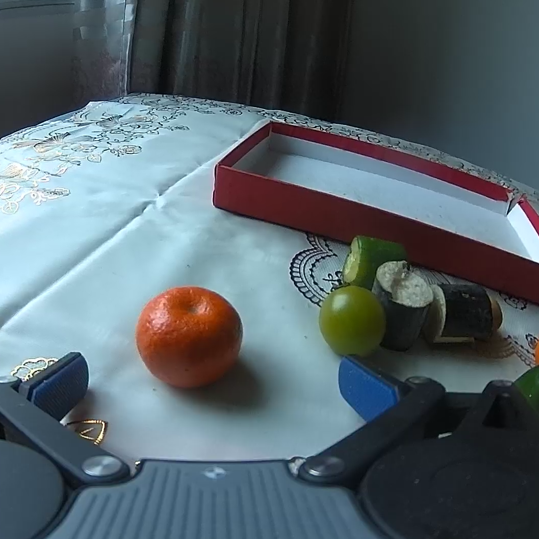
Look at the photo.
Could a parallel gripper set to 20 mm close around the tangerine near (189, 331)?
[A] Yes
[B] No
B
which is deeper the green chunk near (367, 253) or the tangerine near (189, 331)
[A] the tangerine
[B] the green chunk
B
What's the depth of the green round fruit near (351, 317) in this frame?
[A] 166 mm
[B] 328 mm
A
